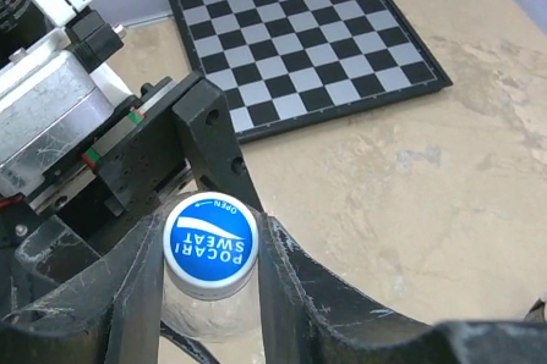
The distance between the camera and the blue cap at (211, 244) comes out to 13.9cm.
